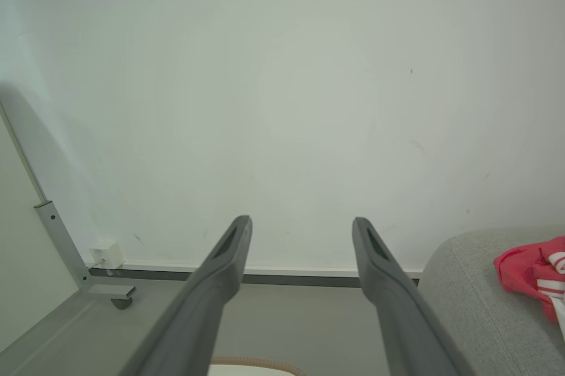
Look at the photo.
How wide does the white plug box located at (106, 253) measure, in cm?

9.7 centimetres

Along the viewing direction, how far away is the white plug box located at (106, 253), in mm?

889 millimetres

